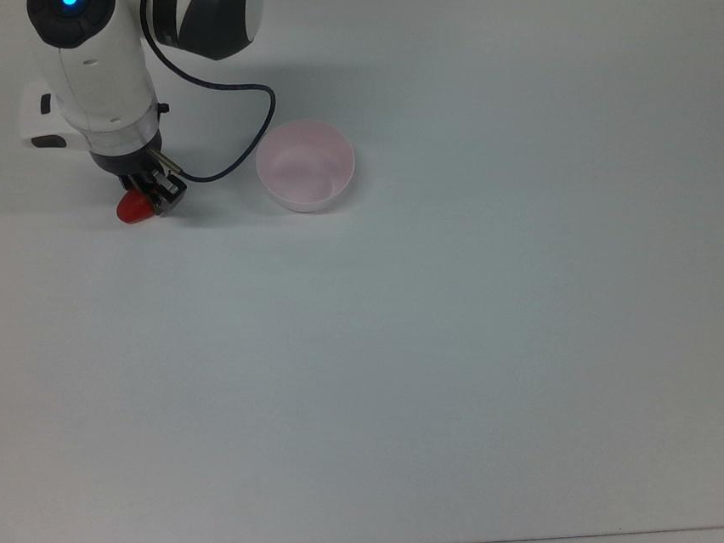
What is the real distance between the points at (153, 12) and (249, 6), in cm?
8.3
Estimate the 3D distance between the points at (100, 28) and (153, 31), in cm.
9.2
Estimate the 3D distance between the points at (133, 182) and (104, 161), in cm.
6.5
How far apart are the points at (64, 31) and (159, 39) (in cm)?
11.7
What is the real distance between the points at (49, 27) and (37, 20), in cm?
1.1
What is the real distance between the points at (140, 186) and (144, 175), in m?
0.04
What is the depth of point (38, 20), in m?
0.58
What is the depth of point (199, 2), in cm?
64.6
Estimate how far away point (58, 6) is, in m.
0.58
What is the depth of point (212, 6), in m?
0.65
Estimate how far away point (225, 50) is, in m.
0.69
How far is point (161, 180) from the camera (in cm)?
81.4
